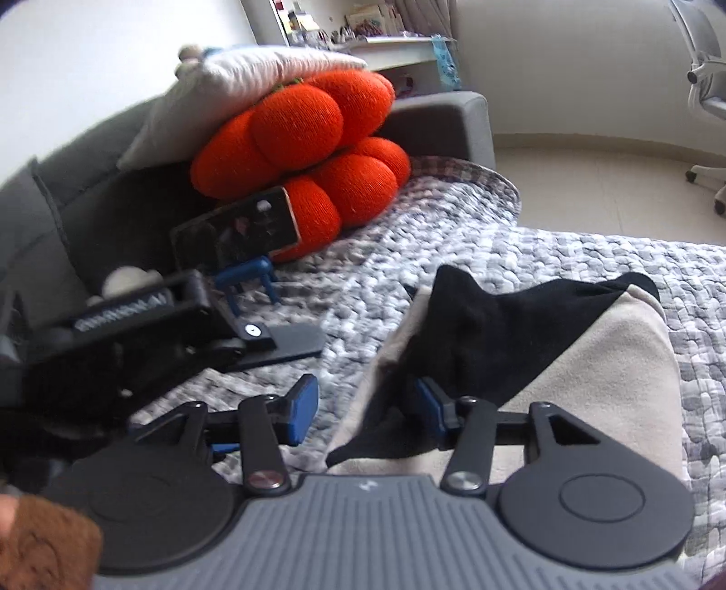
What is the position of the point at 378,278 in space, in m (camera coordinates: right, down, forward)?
(0.014, -0.024, 0.356)

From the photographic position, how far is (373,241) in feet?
1.481

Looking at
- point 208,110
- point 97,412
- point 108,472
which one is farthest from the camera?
point 208,110

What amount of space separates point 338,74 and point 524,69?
1731 mm

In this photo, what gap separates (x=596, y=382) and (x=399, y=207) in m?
0.432

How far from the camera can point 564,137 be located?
1583 millimetres

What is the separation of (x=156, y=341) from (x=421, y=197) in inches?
19.24

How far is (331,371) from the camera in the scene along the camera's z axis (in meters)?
0.277

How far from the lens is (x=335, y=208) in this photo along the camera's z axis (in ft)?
1.503

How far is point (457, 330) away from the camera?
20.1cm

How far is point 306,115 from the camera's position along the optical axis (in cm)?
38.1

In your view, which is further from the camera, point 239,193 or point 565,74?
point 565,74

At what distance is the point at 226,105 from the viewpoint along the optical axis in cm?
38.9

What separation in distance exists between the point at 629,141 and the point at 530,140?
2.137ft

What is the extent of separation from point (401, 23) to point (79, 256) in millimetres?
1945

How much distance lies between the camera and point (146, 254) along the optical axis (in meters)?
0.572

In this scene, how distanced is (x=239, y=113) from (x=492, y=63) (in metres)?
1.818

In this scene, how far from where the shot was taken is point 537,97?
4.997 feet

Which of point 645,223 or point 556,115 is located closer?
point 645,223

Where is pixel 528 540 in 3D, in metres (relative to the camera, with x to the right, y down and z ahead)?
(0.026, 0.037, 0.038)

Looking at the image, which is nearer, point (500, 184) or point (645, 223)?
point (500, 184)

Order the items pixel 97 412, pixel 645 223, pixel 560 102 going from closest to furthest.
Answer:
pixel 97 412, pixel 645 223, pixel 560 102

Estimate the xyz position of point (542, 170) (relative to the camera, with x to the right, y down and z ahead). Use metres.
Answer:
(0.903, -0.664, 1.459)
